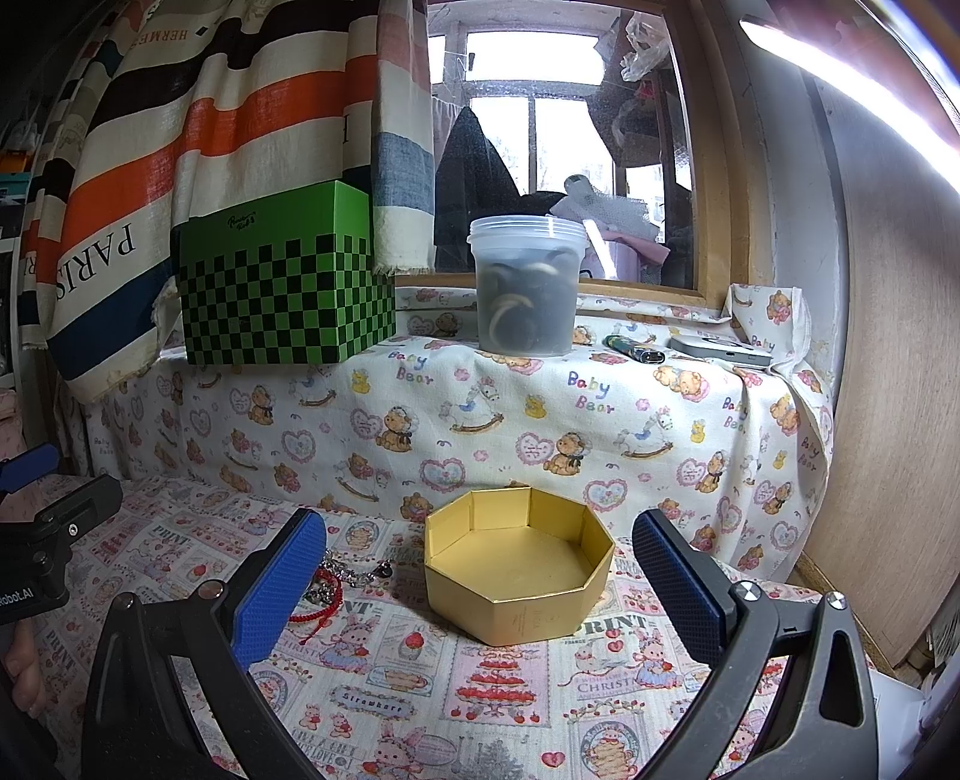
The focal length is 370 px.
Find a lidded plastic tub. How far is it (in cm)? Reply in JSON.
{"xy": [524, 285], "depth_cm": 25.3}
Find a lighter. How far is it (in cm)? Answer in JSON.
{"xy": [633, 350], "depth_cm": 27.2}
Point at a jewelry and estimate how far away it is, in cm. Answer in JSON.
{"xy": [335, 578], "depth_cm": 22.4}
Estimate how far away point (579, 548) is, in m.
0.261
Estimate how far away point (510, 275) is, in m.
0.253
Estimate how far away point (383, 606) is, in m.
0.203
